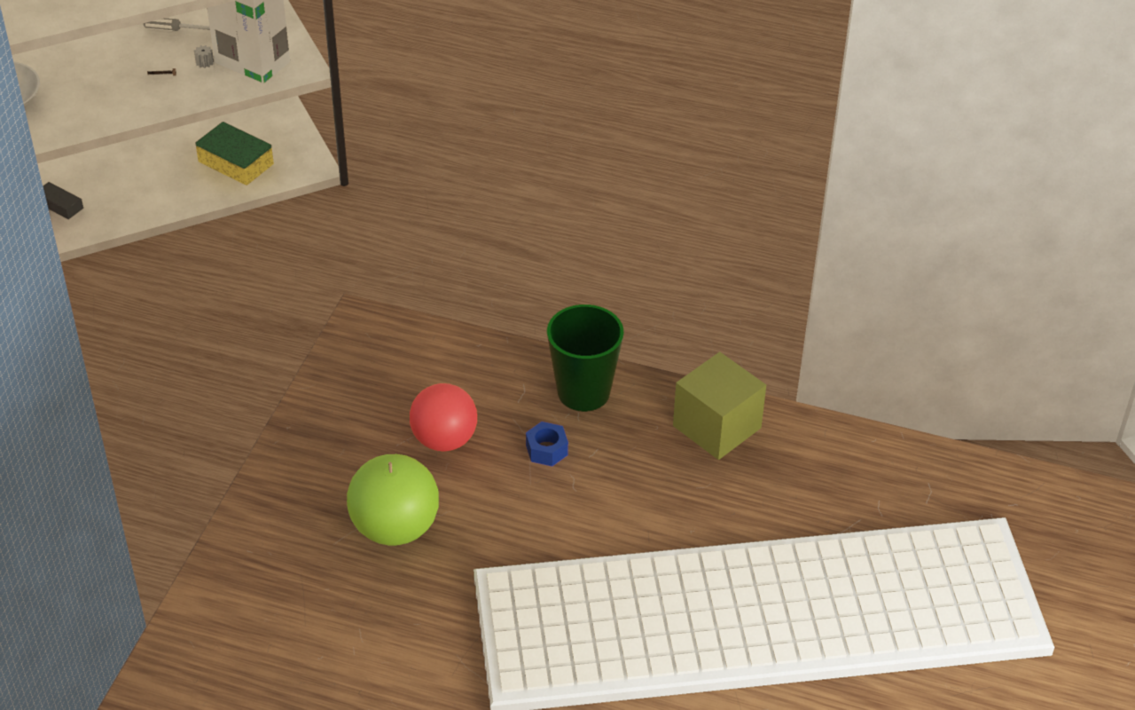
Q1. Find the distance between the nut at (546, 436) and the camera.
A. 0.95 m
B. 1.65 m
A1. B.

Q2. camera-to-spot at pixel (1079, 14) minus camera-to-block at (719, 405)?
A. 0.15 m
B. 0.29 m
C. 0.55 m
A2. C.

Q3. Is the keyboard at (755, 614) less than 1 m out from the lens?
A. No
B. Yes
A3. A.

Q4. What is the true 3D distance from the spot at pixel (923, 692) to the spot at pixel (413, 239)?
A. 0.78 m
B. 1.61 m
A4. B.

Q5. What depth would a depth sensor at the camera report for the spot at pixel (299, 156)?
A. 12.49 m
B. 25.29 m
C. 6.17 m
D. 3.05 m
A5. D.

